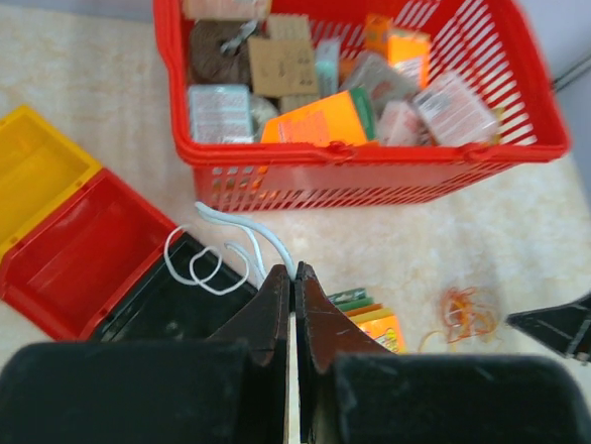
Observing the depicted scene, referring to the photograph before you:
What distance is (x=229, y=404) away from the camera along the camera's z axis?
3.6cm

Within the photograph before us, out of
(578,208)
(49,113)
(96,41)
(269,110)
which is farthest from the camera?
(578,208)

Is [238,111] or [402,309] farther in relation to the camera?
[402,309]

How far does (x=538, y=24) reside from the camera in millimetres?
745

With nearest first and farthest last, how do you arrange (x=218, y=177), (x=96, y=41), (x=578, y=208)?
(x=218, y=177)
(x=96, y=41)
(x=578, y=208)

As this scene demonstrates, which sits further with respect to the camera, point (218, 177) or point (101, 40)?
point (101, 40)

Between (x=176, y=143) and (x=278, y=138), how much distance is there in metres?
0.144

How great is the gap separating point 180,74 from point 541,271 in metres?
0.675

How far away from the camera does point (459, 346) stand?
0.599 metres

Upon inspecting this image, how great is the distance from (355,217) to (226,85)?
0.277 metres

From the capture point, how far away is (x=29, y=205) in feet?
1.606

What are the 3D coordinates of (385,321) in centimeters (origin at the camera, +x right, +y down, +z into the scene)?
(11.6, 12.8, 50.6)

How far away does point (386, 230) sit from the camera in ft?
2.069

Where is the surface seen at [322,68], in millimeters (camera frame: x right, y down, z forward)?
(34, -196, 503)

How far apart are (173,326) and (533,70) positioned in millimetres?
542

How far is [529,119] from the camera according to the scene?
1.597 feet

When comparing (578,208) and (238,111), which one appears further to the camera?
(578,208)

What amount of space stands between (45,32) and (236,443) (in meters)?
0.719

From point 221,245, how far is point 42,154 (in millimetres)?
260

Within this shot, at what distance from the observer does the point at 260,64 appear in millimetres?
476

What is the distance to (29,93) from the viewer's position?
0.541 metres

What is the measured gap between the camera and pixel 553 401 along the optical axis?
0.031m

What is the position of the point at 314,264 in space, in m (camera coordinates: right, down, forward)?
(0.027, 0.063, 0.577)
